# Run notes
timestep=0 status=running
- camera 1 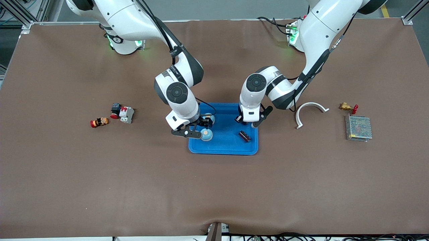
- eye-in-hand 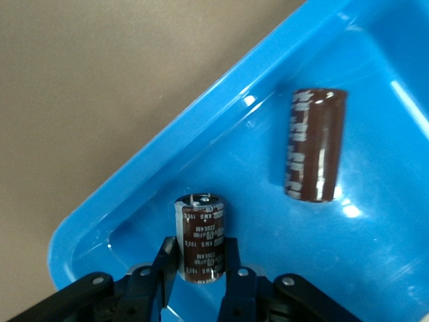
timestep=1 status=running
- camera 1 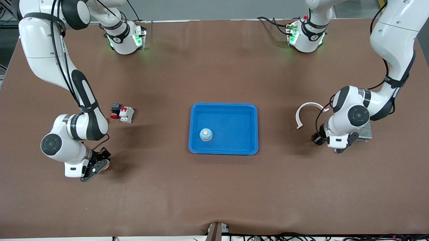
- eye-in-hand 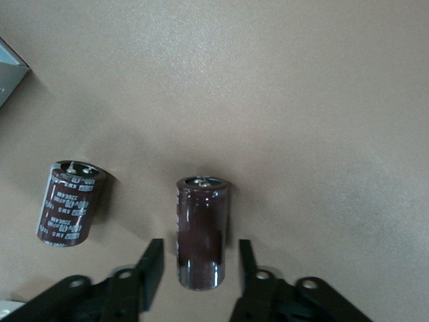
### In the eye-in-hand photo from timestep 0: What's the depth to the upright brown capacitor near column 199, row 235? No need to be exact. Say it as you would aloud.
fourteen centimetres

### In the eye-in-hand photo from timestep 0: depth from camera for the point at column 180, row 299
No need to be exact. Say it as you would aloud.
eighteen centimetres

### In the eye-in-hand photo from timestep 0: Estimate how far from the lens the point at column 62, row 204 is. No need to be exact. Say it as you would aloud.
seventeen centimetres

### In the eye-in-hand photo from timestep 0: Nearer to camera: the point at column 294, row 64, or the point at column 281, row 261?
the point at column 294, row 64

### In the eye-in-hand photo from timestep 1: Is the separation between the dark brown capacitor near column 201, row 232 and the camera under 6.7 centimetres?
no

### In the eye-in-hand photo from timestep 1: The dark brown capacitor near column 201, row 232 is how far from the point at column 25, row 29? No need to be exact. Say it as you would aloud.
sixteen centimetres

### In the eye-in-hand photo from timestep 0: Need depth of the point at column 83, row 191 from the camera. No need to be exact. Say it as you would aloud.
seventeen centimetres

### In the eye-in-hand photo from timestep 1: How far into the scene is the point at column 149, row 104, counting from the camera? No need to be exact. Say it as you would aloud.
sixteen centimetres

